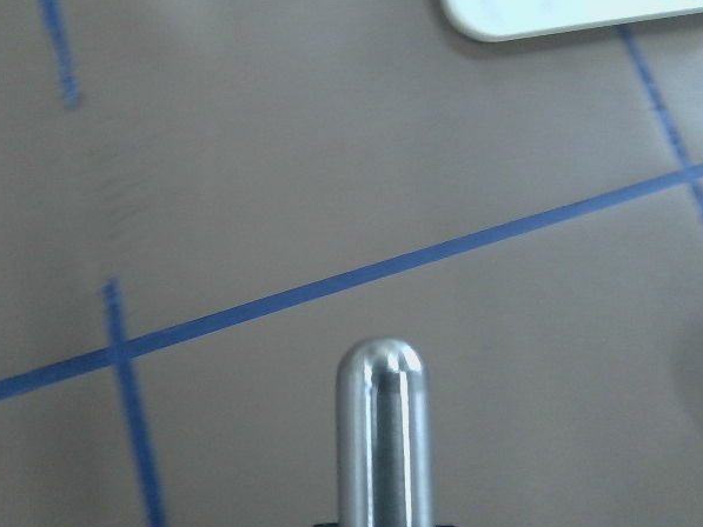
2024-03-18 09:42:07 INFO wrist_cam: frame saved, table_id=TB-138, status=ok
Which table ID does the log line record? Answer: The log line records the table ID TB-138.
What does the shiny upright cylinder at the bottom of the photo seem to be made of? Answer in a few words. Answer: Polished metal
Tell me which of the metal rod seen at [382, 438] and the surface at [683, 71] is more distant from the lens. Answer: The surface at [683, 71].
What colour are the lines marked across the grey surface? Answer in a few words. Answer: Blue
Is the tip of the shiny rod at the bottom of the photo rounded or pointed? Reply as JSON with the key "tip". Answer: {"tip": "rounded"}
